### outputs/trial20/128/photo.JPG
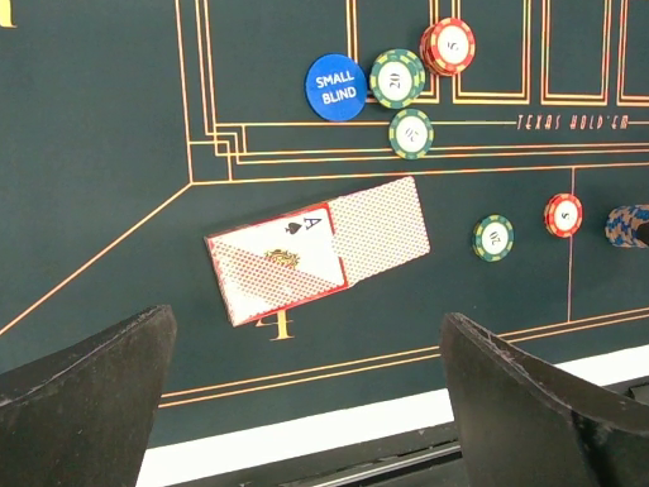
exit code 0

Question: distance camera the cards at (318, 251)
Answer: ~36.2 cm

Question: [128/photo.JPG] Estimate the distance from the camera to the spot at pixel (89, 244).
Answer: ~32.9 cm

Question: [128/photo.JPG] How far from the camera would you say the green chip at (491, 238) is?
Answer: ~43.2 cm

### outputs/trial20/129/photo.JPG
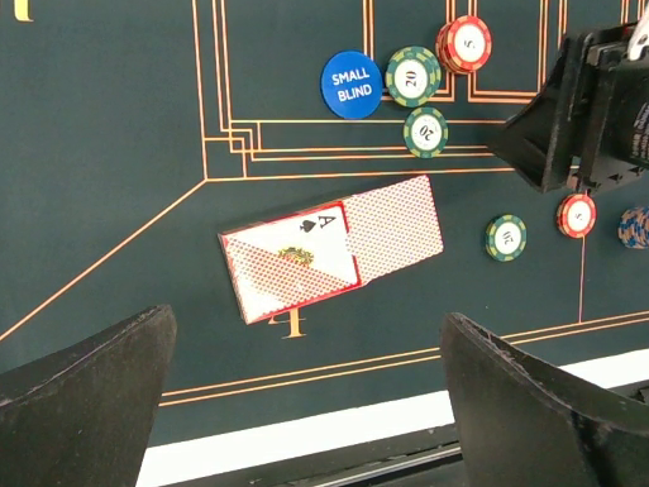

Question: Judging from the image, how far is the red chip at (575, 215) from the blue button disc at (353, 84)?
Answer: ~24.3 cm

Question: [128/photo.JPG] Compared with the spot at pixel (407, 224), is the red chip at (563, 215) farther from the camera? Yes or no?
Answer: yes

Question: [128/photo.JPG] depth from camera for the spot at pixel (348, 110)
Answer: ~37.9 cm

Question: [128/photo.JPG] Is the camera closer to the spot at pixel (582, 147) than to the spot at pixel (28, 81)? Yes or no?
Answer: no

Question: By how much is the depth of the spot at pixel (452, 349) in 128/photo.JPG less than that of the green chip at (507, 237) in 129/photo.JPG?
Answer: 29.5 cm

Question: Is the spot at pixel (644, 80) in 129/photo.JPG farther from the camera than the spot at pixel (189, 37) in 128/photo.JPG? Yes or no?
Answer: no

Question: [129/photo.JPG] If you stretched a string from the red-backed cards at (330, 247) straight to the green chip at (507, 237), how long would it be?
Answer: ~16.9 cm

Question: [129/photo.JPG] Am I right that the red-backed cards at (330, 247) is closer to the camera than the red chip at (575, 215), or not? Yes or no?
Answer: yes

